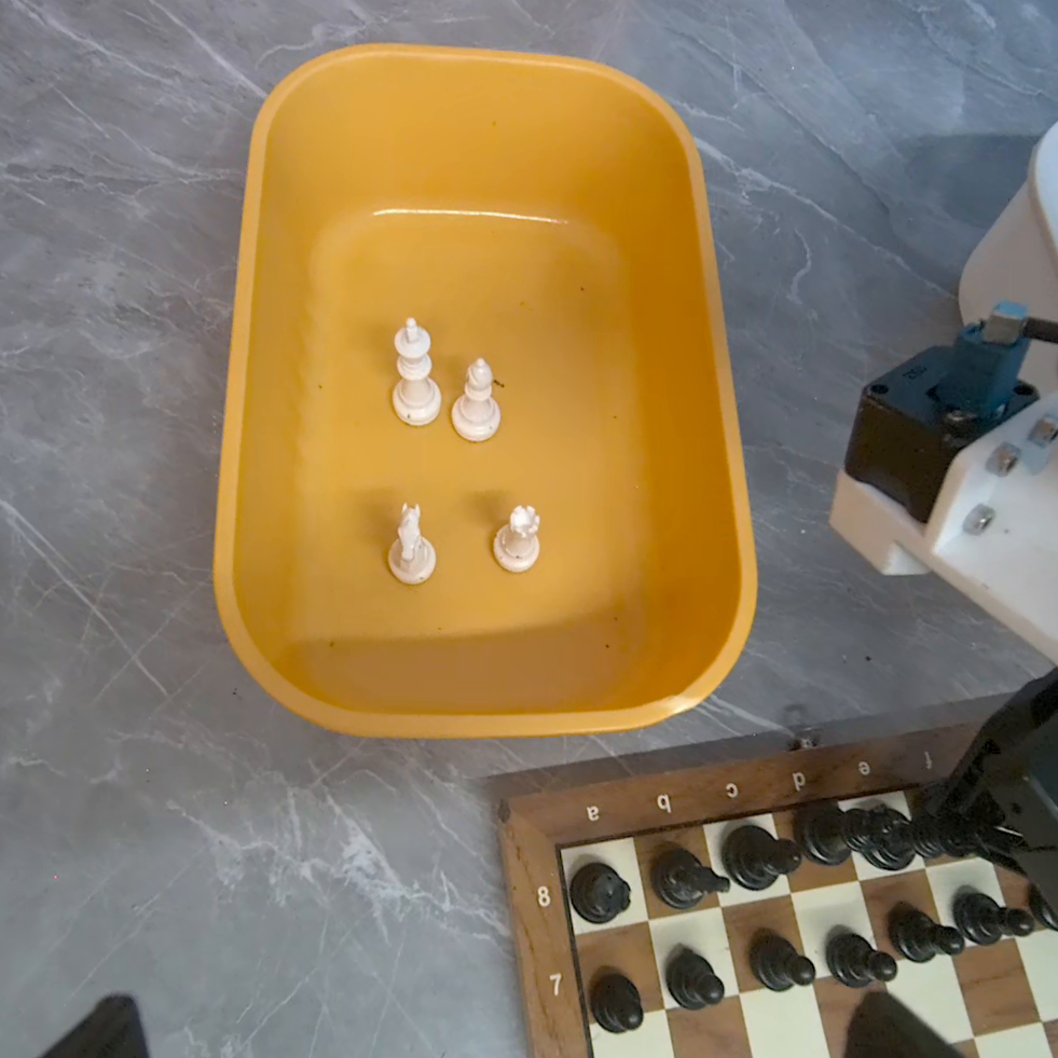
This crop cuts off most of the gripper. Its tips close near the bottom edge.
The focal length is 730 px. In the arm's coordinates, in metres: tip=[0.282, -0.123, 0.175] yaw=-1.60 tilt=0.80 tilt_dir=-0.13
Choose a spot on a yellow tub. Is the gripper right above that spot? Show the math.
Yellow tub: pixel (265, 327)
Where the gripper would land: (444, 949)
Gap right in the picture ≈ -0.068 m
Gap up in the picture ≈ 0.191 m
Picture right, in the arm's axes = (cos(yaw), sin(yaw)) = (cos(-1.60), sin(-1.60)) = (-0.029, -1.000)
Picture up, in the arm's axes = (-sin(yaw), cos(yaw)) = (1.000, -0.029)
Move = gap right × picture right + gap up × picture up = -0.068 × (-0.029, -1.000) + 0.191 × (1.000, -0.029) = (0.193, 0.062) m
Target = tip + move = (0.282, -0.123) + (0.193, 0.062) = (0.475, -0.061) m
Length of the move = √(0.193² + 0.062²) = 0.203 m
Lined up (within 0.02 m)? 0.203 ≥ 0.02, so no
